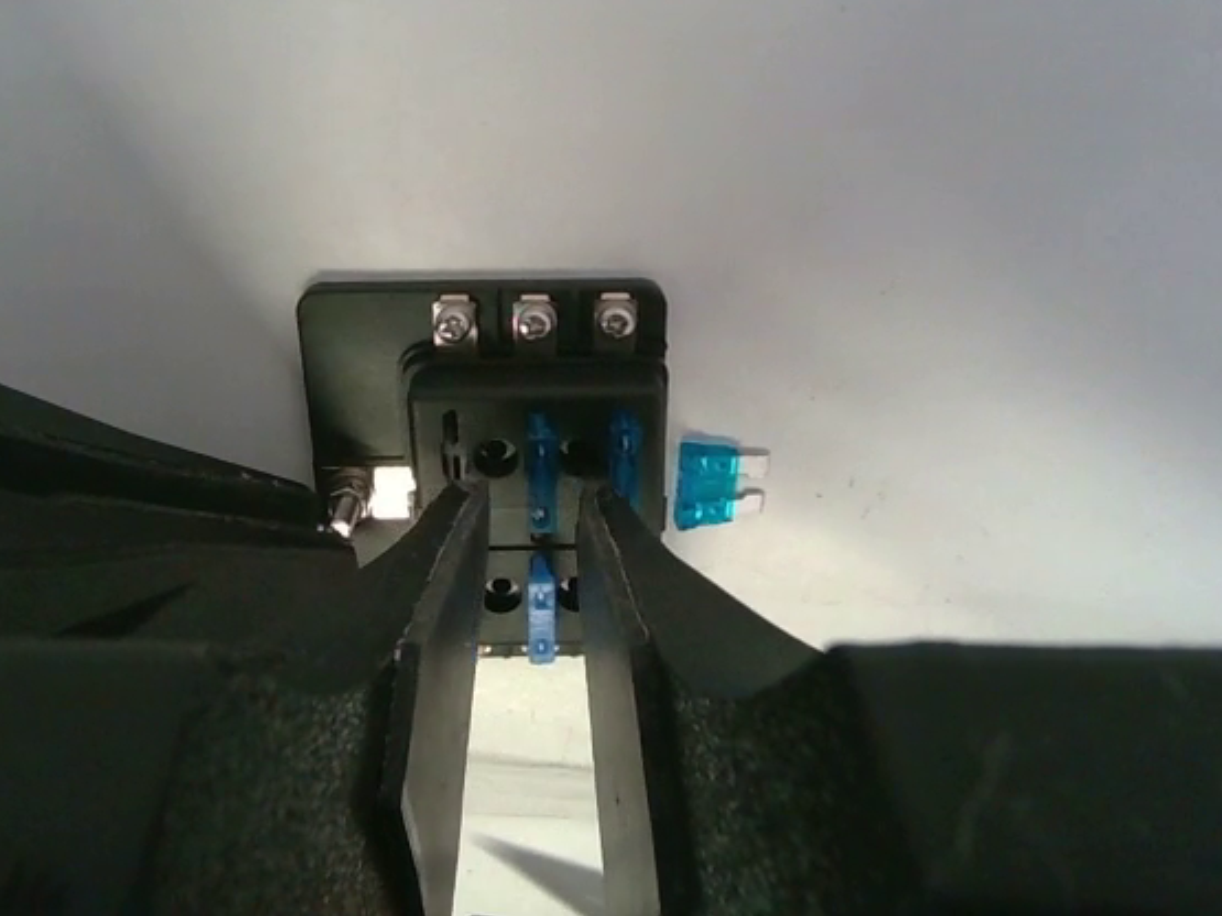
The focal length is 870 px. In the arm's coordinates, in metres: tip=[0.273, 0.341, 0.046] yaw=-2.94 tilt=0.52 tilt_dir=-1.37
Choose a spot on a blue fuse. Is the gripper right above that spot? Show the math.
Blue fuse: pixel (538, 578)
Going straight down, the gripper lands at: (516, 482)
Gap right in the picture: about 0.004 m
Gap up in the picture: about -0.018 m
Picture right, in the arm's axes = (cos(yaw), sin(yaw)) = (cos(-2.94), sin(-2.94)) = (-0.980, -0.200)
Picture up, in the arm's axes = (-sin(yaw), cos(yaw)) = (0.200, -0.980)
Move = gap right * picture right + gap up * picture up = 0.004 * (-0.980, -0.200) + (-0.018) * (0.200, -0.980) = (-0.008, 0.017) m
Goal = tip + move = (0.273, 0.341) + (-0.008, 0.017) = (0.265, 0.358) m
Length of the move = sqrt((-0.008)^2 + 0.017^2) = 0.019 m
Lined up (within 0.02 m)? 0.019 < 0.02, so yes
